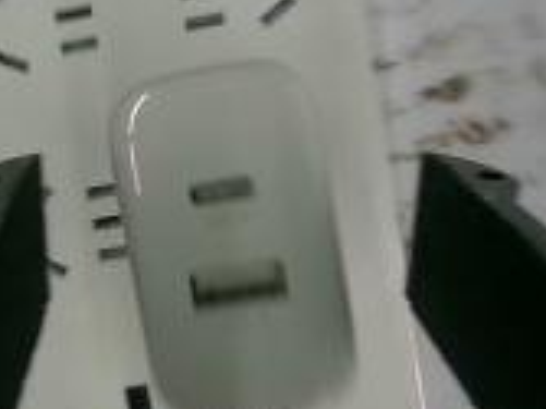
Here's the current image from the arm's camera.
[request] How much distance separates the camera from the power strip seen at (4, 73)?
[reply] Around 13.4 centimetres.
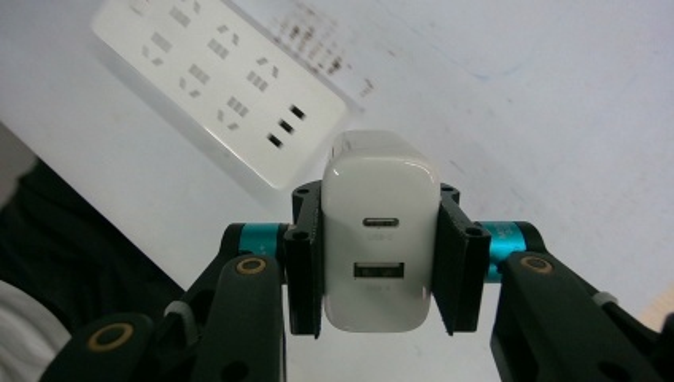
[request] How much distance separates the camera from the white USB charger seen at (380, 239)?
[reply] Around 9.2 centimetres.
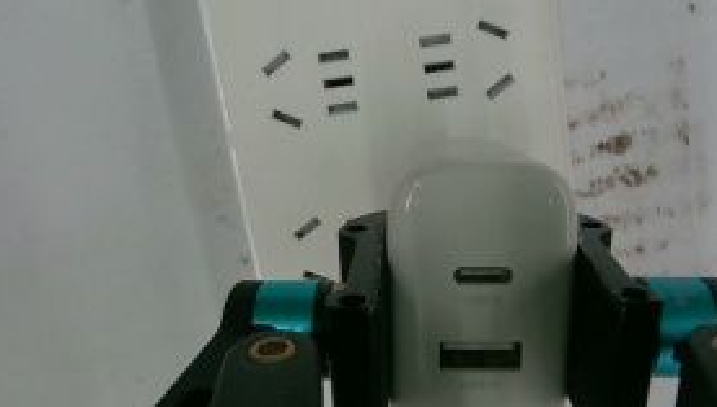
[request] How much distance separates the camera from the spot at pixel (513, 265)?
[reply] Around 8.8 centimetres.
